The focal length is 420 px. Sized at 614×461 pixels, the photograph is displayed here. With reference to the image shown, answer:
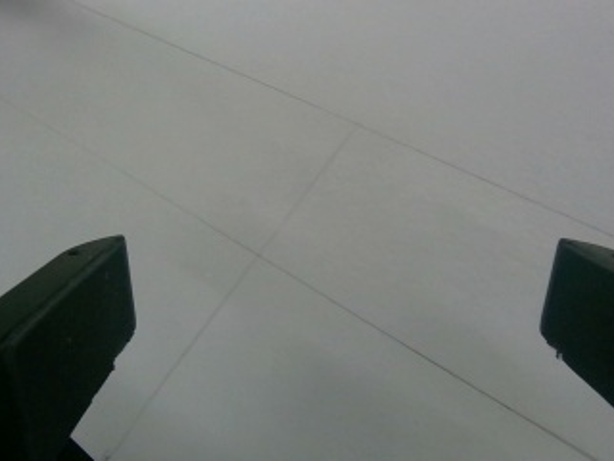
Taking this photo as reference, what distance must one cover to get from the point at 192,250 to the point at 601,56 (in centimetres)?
25.0

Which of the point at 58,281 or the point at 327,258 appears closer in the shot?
the point at 58,281

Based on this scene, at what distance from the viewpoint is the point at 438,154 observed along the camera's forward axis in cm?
21.8

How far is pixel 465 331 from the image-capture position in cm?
17.8

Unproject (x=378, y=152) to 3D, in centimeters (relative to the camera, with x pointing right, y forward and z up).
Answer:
(3.8, 22.2, 4.1)

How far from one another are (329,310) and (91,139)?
17.5cm

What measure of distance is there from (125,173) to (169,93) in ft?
0.200

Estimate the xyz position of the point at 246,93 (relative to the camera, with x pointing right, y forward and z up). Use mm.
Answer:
(-36, 250, 83)

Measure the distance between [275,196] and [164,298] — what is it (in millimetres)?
74

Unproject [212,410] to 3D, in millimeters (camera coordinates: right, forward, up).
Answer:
(-40, 173, -75)

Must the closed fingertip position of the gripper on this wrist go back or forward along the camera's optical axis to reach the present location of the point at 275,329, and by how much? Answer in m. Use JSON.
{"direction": "forward", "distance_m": 0.073}

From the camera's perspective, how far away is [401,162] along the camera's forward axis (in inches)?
8.59

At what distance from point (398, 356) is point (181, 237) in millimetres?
118

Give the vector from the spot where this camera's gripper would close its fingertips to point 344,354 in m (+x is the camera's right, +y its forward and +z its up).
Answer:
(0.010, 0.065, -0.046)

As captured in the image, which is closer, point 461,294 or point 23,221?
point 461,294

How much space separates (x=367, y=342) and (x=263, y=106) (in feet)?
0.479

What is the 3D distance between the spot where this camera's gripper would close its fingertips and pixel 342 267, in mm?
84

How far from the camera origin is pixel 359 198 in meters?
0.211

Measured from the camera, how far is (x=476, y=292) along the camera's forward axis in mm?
185

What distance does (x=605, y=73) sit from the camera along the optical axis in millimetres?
232

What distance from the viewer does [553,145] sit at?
0.215 m

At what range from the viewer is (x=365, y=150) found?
0.224 m

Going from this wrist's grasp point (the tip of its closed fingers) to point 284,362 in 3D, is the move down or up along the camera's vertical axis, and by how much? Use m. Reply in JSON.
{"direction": "down", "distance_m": 0.050}

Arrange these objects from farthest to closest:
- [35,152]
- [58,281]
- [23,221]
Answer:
[35,152] > [23,221] > [58,281]

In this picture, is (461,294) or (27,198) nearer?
(461,294)

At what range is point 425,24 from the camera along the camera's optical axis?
10.33 inches

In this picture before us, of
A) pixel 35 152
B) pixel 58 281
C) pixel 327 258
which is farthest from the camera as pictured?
pixel 35 152
